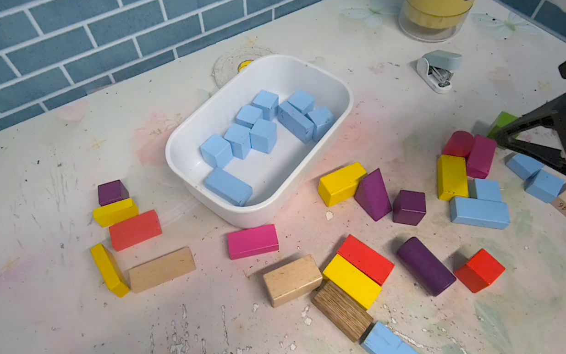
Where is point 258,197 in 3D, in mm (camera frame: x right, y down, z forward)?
(-34, 29, 407)

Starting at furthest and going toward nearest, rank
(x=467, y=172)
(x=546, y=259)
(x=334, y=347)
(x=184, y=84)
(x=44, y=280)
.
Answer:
1. (x=184, y=84)
2. (x=467, y=172)
3. (x=546, y=259)
4. (x=44, y=280)
5. (x=334, y=347)

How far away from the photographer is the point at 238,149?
43.0 cm

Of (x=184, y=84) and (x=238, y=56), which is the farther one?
(x=238, y=56)

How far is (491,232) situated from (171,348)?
396mm

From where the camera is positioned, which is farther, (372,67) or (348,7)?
(348,7)

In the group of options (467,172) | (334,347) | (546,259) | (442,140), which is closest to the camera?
(334,347)

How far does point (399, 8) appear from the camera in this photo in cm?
65.7

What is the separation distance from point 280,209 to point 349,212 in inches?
3.52

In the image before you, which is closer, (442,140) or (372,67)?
(442,140)

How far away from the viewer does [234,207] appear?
33.9cm

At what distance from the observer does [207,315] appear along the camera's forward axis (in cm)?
32.3

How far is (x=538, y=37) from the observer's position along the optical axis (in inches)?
23.98

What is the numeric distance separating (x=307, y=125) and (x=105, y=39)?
356 millimetres

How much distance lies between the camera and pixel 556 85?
53.9 cm

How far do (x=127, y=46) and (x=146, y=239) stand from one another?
1.098 feet

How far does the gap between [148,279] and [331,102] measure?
1.055 ft

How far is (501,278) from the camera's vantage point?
0.357m

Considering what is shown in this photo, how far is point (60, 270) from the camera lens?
34.9cm

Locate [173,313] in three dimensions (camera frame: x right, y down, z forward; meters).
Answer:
(-0.124, 0.145, 0.323)

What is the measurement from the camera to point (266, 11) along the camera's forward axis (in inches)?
25.70

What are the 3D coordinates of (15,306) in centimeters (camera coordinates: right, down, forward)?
(-31.2, 14.0, 32.2)

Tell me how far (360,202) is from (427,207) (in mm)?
86
